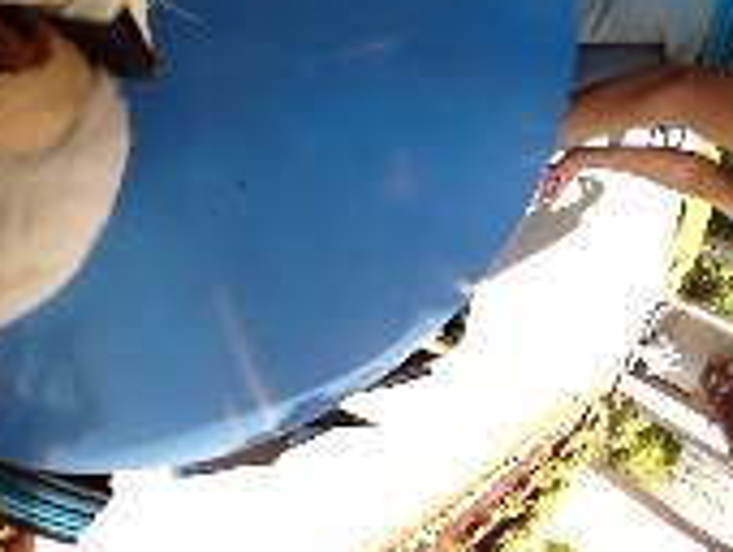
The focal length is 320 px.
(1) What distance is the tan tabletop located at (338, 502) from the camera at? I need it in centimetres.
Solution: 250.2 centimetres.
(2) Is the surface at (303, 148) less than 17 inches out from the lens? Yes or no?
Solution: Yes.
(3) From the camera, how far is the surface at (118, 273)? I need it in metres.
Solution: 0.186 metres.
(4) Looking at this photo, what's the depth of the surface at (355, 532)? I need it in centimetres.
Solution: 295.5 centimetres.
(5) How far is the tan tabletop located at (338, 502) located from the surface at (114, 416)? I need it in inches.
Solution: 115.3 inches.
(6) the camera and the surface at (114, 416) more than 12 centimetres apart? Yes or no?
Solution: Yes.
